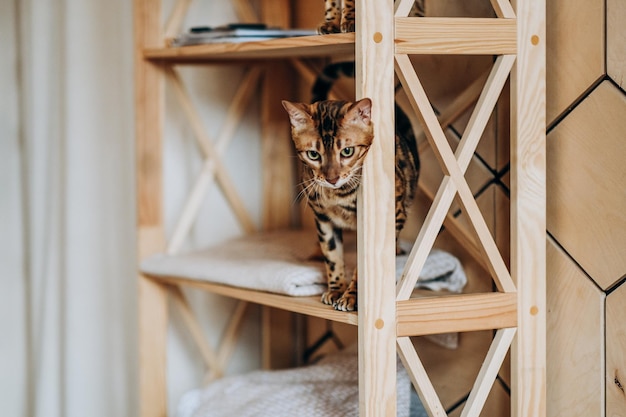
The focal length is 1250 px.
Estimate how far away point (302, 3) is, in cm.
214.2
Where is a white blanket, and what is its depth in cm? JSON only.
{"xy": [285, 263], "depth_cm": 172.0}
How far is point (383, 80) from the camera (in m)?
1.475
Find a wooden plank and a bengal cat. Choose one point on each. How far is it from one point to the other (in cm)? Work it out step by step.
Wooden plank: at (452, 171), depth ~ 152.1 cm
Bengal cat: at (340, 177), depth ~ 149.4 cm
Offset in the image plane ~ 13.8 cm
Depth offset = 152.1 - 149.4 = 2.7 cm
Distance = sqrt(offset in the image plane**2 + depth offset**2) = sqrt(13.8**2 + 2.7**2) = 14.1 cm
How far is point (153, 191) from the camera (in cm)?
191.8
